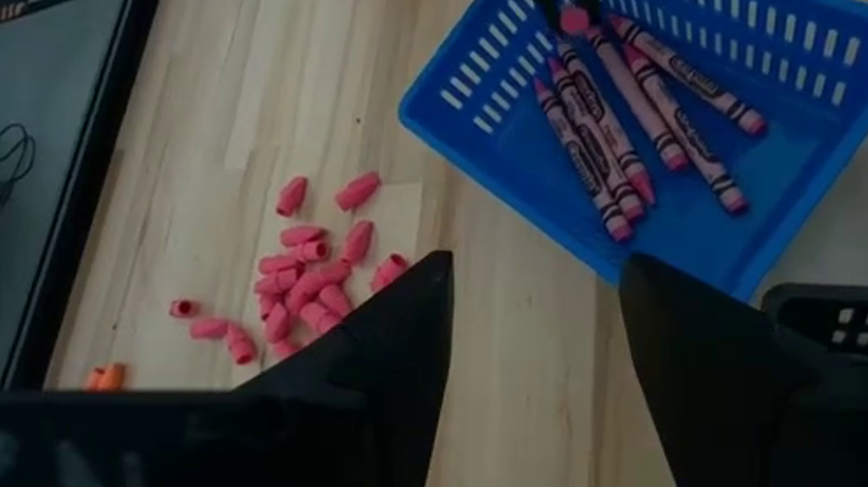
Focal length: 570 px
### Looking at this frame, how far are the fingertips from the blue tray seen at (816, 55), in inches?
6 in.

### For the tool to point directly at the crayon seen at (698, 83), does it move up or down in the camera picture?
Up.

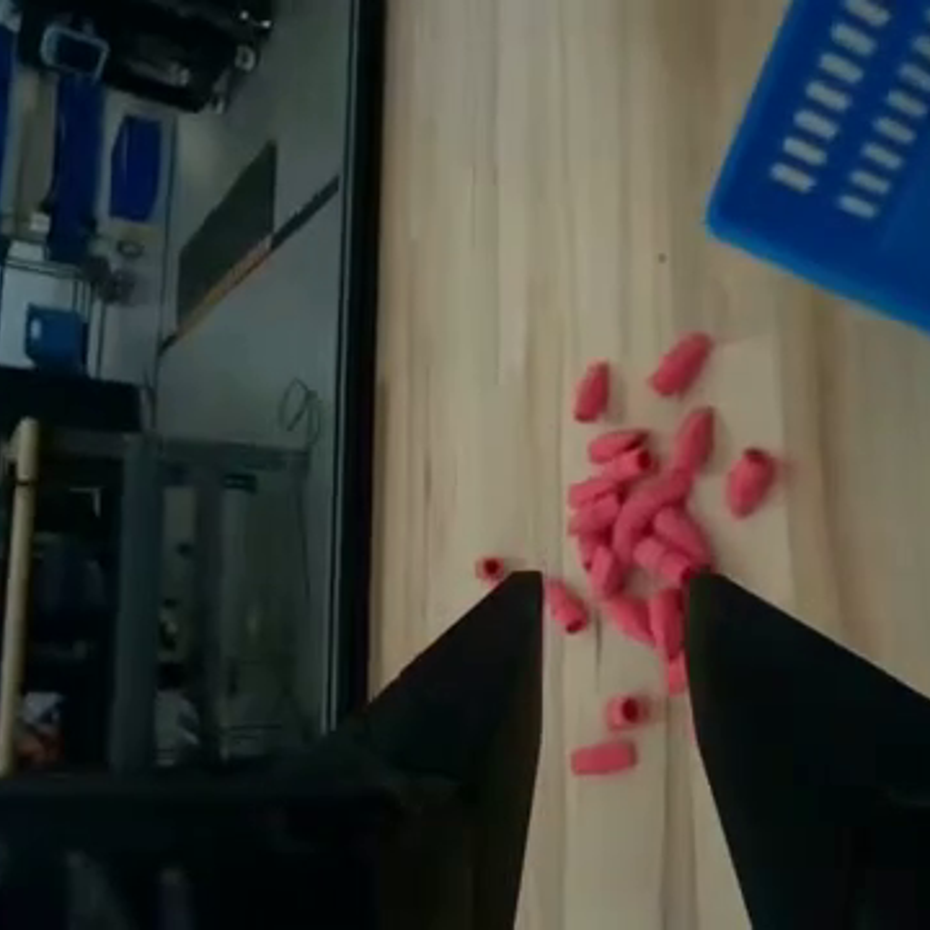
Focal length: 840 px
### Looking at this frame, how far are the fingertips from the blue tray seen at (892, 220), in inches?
7 in.

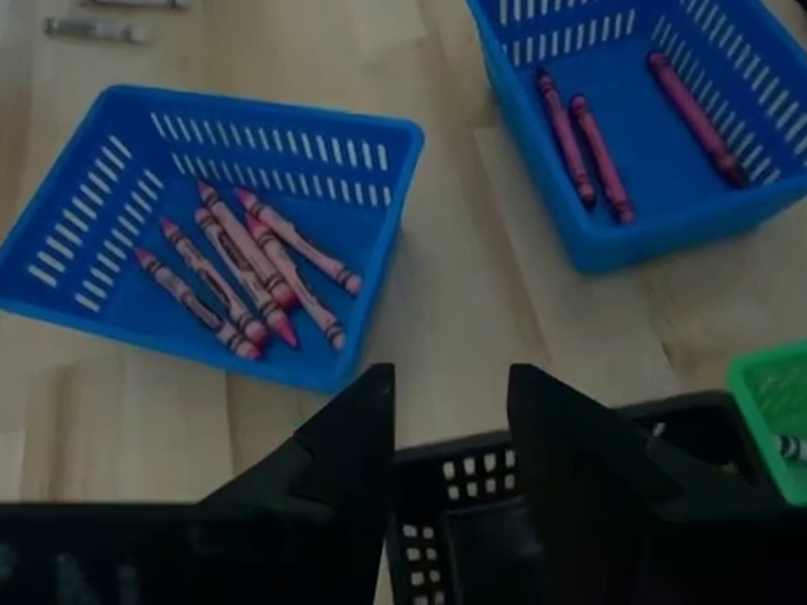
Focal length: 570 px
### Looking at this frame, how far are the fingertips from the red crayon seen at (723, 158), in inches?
9 in.

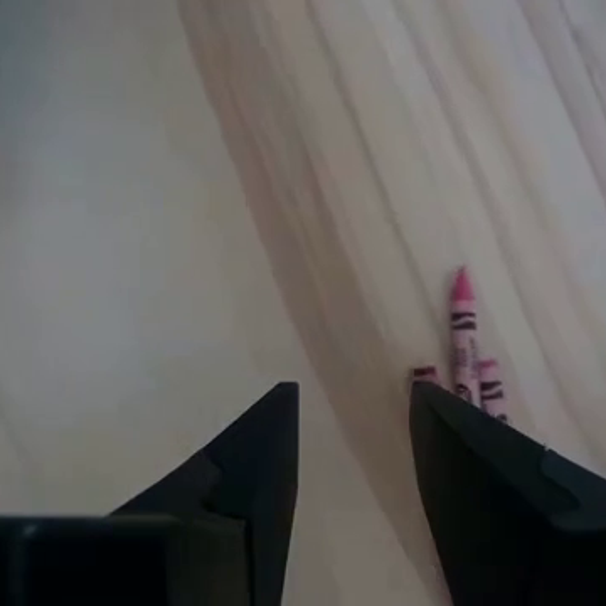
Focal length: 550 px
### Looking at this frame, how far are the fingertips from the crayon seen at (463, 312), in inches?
4 in.

